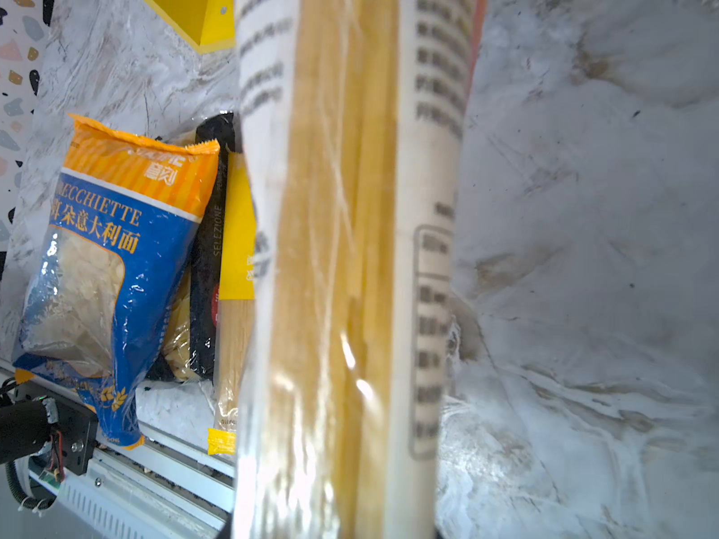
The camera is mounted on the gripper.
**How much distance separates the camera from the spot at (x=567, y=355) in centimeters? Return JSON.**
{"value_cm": 21}

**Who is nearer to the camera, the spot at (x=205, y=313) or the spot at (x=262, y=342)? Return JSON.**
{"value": "spot at (x=262, y=342)"}

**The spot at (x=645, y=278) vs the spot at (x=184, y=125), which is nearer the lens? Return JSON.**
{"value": "spot at (x=645, y=278)"}

